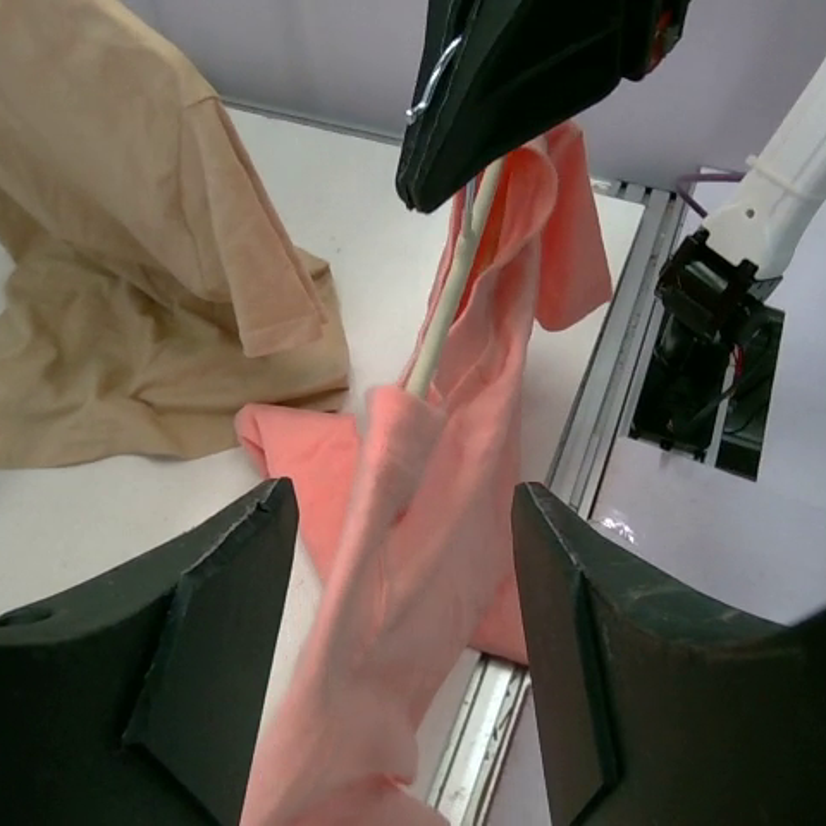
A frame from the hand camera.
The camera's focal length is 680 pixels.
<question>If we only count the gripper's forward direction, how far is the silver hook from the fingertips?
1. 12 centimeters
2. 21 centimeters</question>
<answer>1</answer>
